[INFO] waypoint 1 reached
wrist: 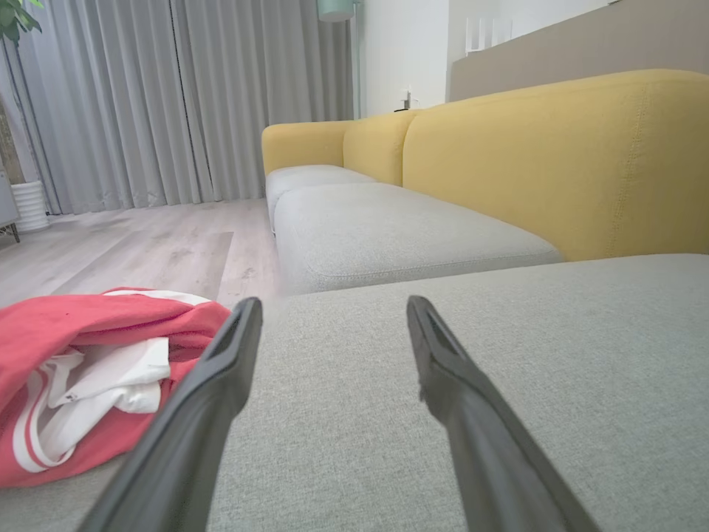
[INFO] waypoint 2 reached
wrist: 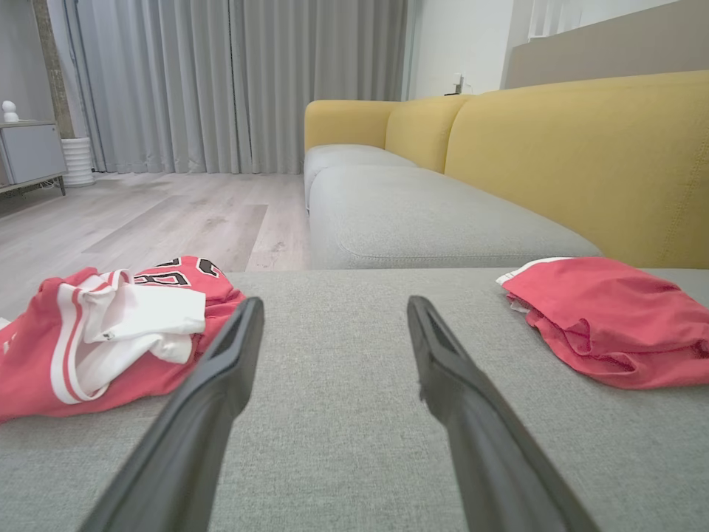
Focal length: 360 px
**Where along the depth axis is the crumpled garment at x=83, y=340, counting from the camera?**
22.9 cm

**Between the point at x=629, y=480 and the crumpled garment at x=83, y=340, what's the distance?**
35.2 cm

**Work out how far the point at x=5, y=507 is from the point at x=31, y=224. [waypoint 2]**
230.5 cm

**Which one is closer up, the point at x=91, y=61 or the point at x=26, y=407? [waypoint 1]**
the point at x=26, y=407

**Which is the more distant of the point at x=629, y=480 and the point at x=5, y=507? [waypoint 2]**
the point at x=629, y=480

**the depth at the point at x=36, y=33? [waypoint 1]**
280.2 cm

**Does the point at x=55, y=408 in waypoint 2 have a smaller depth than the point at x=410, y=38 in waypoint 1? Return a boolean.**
true

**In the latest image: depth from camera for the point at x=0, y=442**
20.5 cm

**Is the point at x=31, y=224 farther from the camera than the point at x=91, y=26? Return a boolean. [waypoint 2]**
false

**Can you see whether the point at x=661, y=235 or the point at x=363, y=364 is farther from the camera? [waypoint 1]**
the point at x=661, y=235

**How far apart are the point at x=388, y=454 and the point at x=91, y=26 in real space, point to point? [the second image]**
421.5 cm

